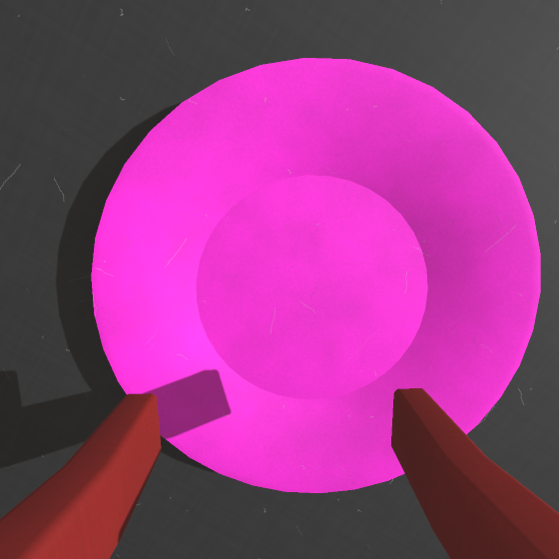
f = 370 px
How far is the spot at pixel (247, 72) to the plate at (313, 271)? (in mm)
approx 77 millimetres
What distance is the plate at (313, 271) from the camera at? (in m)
That's 0.155 metres.
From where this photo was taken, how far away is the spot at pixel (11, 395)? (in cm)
The spot at pixel (11, 395) sits about 17.4 centimetres away.
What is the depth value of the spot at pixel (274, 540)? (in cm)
Roughly 18.9 centimetres from the viewpoint.
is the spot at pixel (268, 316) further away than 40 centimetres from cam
Nope
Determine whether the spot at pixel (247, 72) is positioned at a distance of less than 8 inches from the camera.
Yep
